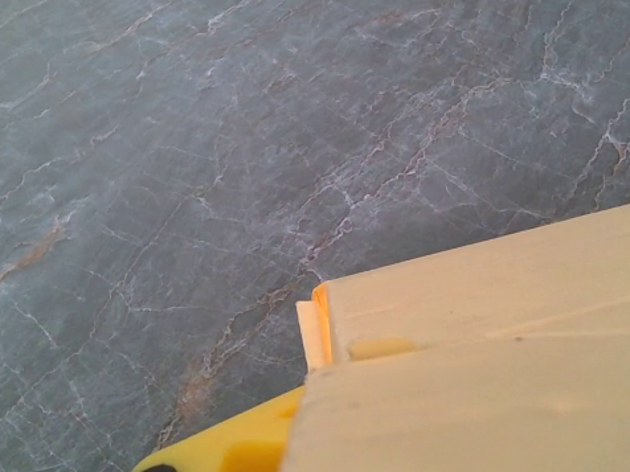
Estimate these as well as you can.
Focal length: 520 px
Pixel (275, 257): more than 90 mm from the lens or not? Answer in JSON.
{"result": true}
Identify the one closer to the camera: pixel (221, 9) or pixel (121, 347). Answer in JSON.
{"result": "pixel (121, 347)"}
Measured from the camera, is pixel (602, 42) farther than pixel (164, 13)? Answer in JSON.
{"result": false}
